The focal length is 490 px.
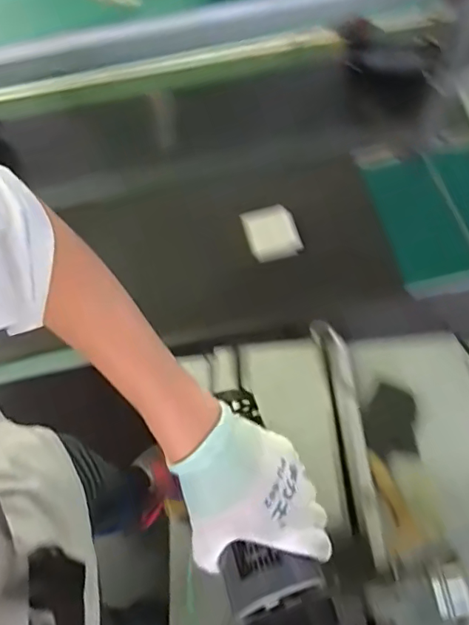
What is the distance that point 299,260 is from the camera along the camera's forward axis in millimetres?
963

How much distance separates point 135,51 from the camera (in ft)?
2.374

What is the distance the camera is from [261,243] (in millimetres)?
953

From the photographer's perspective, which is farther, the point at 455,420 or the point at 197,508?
the point at 455,420

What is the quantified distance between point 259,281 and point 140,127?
60.3cm

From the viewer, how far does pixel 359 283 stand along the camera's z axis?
952 millimetres

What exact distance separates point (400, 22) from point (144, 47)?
827 mm

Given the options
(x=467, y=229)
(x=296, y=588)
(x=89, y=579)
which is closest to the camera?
(x=296, y=588)

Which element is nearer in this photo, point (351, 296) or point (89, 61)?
point (89, 61)

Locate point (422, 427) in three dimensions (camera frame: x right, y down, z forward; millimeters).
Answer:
(276, 161, 759)

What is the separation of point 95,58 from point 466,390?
75.3 cm

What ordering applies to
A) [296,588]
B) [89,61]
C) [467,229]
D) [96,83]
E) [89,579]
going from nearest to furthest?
[296,588]
[89,579]
[89,61]
[467,229]
[96,83]

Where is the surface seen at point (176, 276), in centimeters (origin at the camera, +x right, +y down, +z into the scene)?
(-10.8, -7.3, 93.0)

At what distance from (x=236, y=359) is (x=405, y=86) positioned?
0.740 m

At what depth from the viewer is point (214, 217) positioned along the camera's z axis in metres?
0.924

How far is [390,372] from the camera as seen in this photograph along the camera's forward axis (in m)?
0.799

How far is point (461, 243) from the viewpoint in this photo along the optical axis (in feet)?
2.956

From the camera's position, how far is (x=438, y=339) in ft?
2.609

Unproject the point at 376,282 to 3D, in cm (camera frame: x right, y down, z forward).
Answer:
(27.1, -6.5, 94.7)

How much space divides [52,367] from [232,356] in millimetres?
347

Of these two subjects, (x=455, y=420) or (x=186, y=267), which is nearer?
(x=455, y=420)

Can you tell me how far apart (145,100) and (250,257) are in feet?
1.922

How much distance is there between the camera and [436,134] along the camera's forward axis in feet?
3.175
